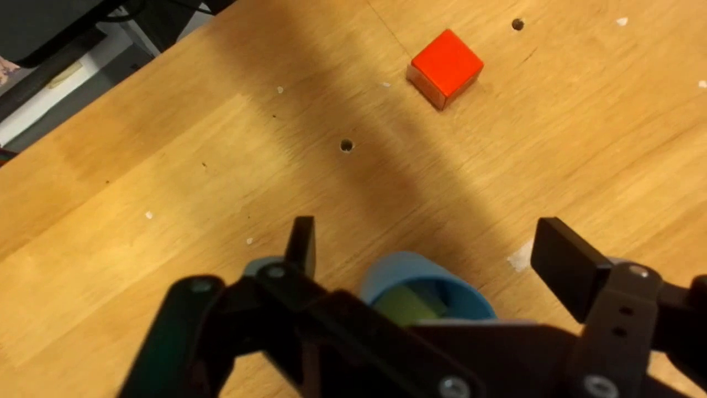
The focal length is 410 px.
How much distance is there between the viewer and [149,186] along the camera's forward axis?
325 mm

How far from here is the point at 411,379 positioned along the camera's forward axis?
0.069 metres

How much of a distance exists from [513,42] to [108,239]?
1.159 feet

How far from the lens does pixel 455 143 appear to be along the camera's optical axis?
0.307 meters

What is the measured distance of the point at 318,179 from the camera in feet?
1.026

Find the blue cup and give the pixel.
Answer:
[386,277]

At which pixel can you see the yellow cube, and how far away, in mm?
(406, 304), 272 mm

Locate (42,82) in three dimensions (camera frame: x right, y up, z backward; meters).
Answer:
(-0.631, 0.237, -0.819)

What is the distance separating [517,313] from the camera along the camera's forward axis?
0.288 meters

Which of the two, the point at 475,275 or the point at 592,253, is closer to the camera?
the point at 592,253

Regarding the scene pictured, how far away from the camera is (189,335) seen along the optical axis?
0.088 m

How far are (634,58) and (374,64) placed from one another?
0.638 feet

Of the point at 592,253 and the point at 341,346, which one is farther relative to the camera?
the point at 592,253

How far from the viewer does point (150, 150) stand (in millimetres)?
328

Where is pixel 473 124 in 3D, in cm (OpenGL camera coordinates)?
(9.0, 5.8, -30.8)

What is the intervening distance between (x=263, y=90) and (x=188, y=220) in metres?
0.119

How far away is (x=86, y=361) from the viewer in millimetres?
310

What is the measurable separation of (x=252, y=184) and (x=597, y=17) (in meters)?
0.295

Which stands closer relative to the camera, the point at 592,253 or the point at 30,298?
the point at 592,253
